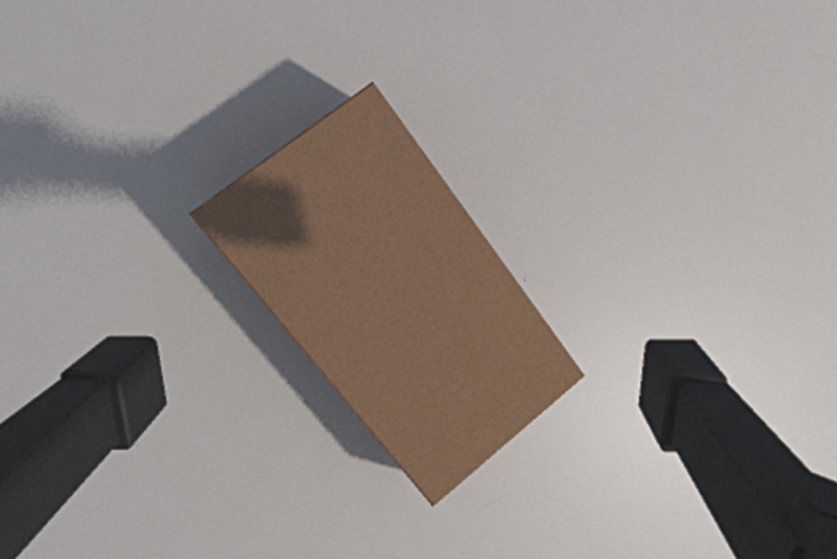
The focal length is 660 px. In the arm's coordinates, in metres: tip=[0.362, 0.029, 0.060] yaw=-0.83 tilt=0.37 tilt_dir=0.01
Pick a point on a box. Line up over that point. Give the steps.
Box: at (391, 292)
Going straight down, the gripper lands at: (360, 326)
Offset right in the image ~ 0.009 m
Offset up in the image ~ 0.010 m
Image right, in the arm's axes = (cos(yaw), sin(yaw)) = (cos(-0.83), sin(-0.83)) = (0.675, -0.738)
Image up, in the arm's axes = (-sin(yaw), cos(yaw)) = (0.738, 0.675)
Move = offset right * image right + offset up * image up = 0.009 * (0.675, -0.738) + 0.010 * (0.738, 0.675) = (0.013, 0.000) m
Goal = tip + move = (0.362, 0.029) + (0.013, 0.000) = (0.375, 0.029) m
Length of the move = sqrt(0.013**2 + 0.000**2) = 0.013 m
Lined up already (within 0.02 m)? 0.013 < 0.02, so yes
